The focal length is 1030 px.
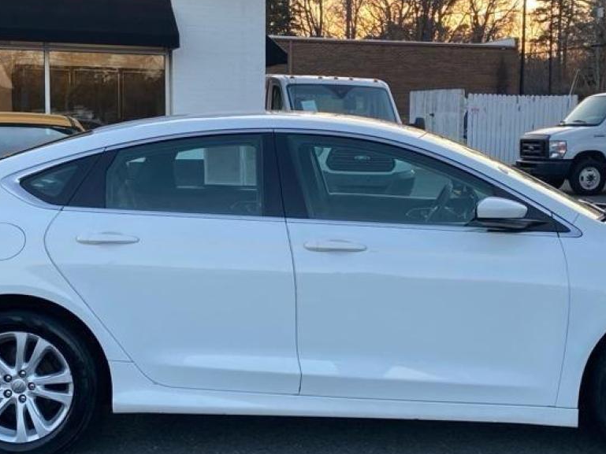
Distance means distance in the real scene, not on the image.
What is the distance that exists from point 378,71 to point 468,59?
13.0ft

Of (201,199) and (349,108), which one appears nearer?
(201,199)

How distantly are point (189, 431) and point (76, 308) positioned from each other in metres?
1.01

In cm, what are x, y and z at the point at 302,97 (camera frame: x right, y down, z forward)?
(-1, -163, 1301)

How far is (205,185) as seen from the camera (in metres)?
4.81

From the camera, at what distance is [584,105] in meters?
21.1

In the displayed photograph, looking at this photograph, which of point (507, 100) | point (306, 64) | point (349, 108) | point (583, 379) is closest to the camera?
point (583, 379)

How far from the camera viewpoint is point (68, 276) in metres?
4.64

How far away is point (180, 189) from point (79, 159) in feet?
1.60

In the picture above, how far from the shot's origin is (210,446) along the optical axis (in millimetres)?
5029

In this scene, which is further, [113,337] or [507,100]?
[507,100]

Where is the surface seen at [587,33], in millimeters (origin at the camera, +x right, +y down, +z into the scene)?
(16417, -11189, 59224)

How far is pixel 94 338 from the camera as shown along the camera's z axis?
473cm

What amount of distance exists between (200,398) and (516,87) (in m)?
39.8

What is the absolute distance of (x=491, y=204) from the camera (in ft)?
14.8

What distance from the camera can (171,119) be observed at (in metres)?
5.04

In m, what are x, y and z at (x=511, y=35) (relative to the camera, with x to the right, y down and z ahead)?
(11.81, -10.91, 58.41)

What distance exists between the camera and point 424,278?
15.0 ft

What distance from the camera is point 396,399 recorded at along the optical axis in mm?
4631

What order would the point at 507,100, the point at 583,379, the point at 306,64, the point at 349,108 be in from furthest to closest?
the point at 306,64
the point at 507,100
the point at 349,108
the point at 583,379

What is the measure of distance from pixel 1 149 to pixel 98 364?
16.2 ft

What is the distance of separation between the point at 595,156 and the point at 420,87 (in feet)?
68.6

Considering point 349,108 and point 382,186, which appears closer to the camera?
point 382,186
